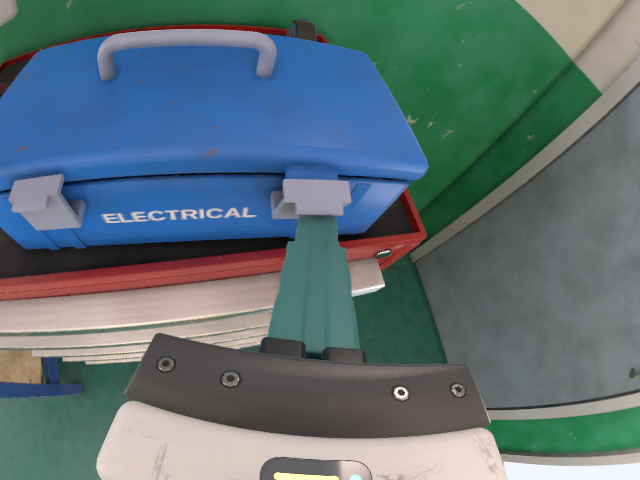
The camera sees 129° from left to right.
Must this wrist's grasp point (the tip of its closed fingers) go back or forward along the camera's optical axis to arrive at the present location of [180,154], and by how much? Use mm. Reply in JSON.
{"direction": "back", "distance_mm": 32}

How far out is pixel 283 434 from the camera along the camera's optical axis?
0.146 feet

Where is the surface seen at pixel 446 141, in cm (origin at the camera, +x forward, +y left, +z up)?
(92.6, -46.3, 36.1)

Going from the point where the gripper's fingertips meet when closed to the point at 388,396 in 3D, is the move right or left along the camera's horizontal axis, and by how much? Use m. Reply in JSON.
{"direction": "right", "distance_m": 0.017}

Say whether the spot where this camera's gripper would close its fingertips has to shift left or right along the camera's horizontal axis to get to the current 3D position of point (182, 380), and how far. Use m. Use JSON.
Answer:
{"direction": "left", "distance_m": 0.027}

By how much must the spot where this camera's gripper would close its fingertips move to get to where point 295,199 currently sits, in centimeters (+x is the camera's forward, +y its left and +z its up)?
(-1.5, 1.1, 1.4)

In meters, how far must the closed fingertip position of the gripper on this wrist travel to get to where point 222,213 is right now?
0.075

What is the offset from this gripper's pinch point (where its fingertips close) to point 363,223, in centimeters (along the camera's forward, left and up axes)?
(9.3, -4.2, 0.7)

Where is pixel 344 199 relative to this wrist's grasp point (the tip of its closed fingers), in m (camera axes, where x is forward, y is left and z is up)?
(-0.005, -0.016, 0.015)

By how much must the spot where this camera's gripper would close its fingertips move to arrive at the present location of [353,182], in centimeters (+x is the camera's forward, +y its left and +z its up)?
(2.6, -2.5, 3.2)

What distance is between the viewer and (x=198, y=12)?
35.5 centimetres

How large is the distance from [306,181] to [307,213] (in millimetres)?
19

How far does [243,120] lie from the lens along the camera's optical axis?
0.156m

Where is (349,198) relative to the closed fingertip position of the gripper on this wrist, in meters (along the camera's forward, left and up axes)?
(-0.003, -0.019, 0.016)

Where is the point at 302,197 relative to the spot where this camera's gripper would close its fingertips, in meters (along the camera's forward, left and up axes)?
(-0.014, 0.008, 0.015)

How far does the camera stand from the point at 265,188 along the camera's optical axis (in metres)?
0.180

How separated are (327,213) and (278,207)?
0.099 ft

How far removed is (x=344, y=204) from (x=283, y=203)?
0.120ft

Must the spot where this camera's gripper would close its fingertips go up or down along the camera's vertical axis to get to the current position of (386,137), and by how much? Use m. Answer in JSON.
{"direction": "up", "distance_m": 0.066}

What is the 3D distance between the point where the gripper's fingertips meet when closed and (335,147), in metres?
0.051
